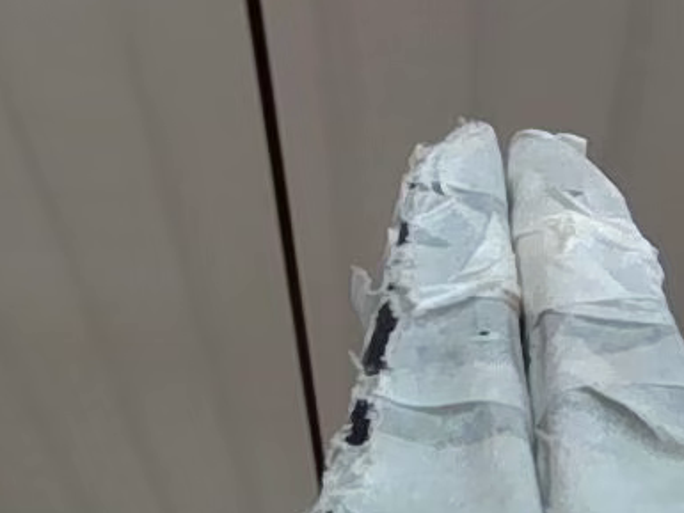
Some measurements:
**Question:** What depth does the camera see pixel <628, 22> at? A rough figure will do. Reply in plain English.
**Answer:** The distance between the lens and pixel <628, 22> is 0.31 metres.

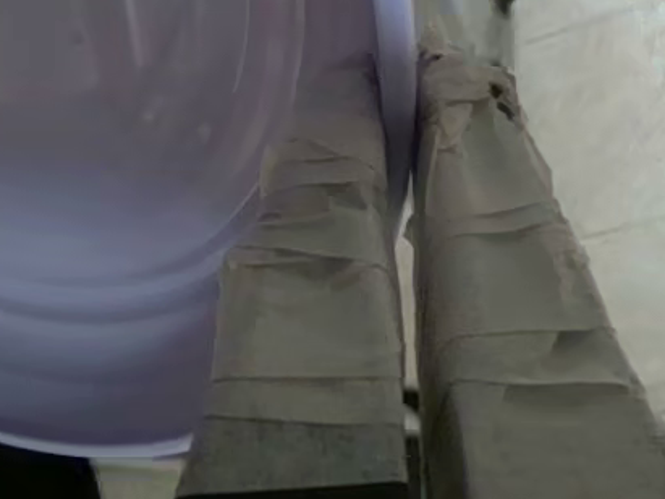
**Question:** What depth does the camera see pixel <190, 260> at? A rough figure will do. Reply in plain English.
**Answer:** The distance between the lens and pixel <190, 260> is 0.20 metres.

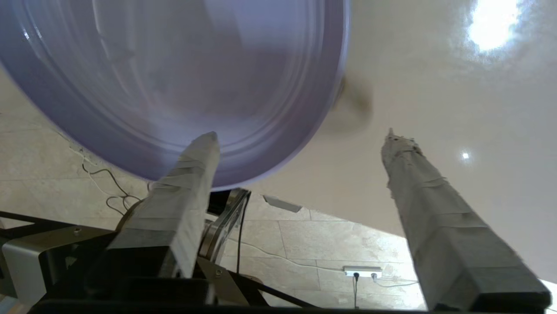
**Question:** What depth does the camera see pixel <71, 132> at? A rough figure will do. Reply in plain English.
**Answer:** The distance between the lens and pixel <71, 132> is 0.18 metres.

